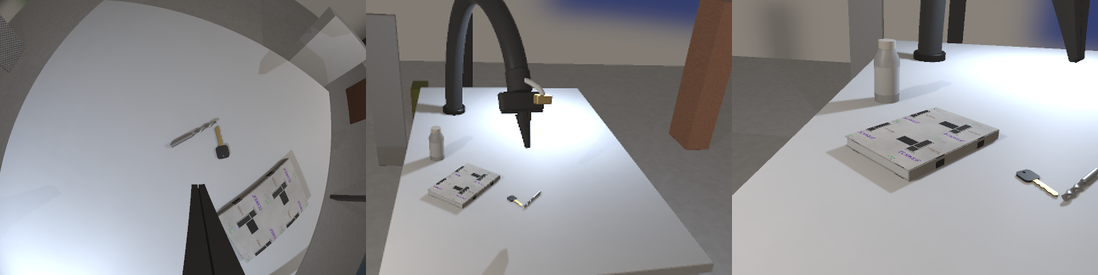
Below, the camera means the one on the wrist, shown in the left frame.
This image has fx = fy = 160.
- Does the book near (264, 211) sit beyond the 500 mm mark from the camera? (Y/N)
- N
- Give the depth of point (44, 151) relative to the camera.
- about 227 mm
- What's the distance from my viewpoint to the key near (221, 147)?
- about 264 mm
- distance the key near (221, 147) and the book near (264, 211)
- about 139 mm
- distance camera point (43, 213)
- about 202 mm
